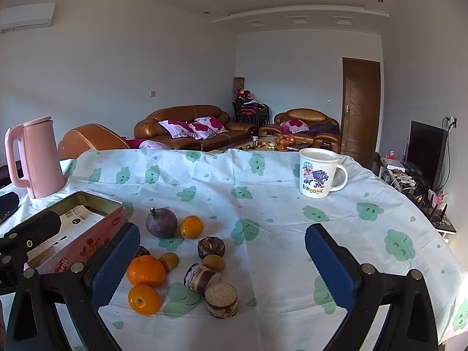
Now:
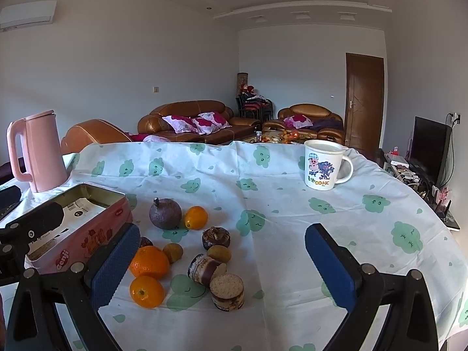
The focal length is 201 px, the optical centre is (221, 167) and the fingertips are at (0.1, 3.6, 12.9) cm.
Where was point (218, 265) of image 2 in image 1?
[212, 274]
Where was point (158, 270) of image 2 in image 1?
[155, 279]
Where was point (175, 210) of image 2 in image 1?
[170, 220]
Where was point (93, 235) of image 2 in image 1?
[91, 243]
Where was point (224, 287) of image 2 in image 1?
[219, 296]
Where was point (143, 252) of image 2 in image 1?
[140, 262]
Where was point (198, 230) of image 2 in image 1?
[193, 239]
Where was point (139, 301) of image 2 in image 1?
[137, 309]
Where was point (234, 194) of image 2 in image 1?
[229, 202]
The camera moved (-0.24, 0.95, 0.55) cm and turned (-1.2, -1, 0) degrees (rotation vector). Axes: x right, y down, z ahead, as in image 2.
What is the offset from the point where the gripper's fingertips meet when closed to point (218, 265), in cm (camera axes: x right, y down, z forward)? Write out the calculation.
In image 1: (212, 274)
Lens distortion: too large to triangulate
Estimated depth ≈ 19.2 cm
Right of the camera ≈ -0.4 cm
Down from the camera ≈ 10.3 cm
Offset = (right, down, depth) - fingertips = (-0.4, 10.3, 19.2) - (0.1, 3.6, 12.9) = (-0.5, 6.7, 6.3) cm
Between the fingers? no
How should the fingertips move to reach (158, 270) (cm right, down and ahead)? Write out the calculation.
In image 1: (155, 279)
Lens distortion: too large to triangulate
Estimated depth ≈ 19.0 cm
Right of the camera ≈ -6.8 cm
Down from the camera ≈ 11.3 cm
Offset = (right, down, depth) - fingertips = (-6.8, 11.3, 19.0) - (0.1, 3.6, 12.9) = (-6.9, 7.7, 6.1) cm
Between the fingers? no
